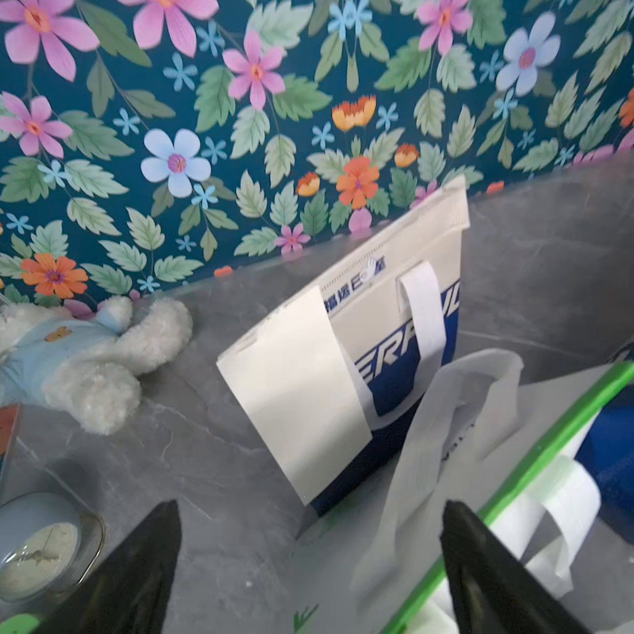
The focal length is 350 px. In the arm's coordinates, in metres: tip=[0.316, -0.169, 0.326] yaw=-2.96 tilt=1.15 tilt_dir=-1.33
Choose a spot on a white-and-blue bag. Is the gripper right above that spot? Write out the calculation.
White-and-blue bag: pixel (419, 274)
Where the gripper would land: (359, 593)
Error right in the picture ≈ 0.063 m
Error up in the picture ≈ 0.158 m
Picture right, in the arm's axes = (cos(yaw), sin(yaw)) = (cos(-2.96), sin(-2.96)) = (-0.984, -0.181)
Picture up, in the arm's axes = (-sin(yaw), cos(yaw)) = (0.181, -0.984)
Move = error right × picture right + error up × picture up = 0.063 × (-0.984, -0.181) + 0.158 × (0.181, -0.984) = (-0.033, -0.167) m
New position = tip + move = (0.316, -0.169) + (-0.033, -0.167) = (0.283, -0.336) m
Distance to move = √((-0.033)² + (-0.167)²) = 0.170 m
Lined up (within 0.02 m)? 0.170 ≥ 0.02, so no
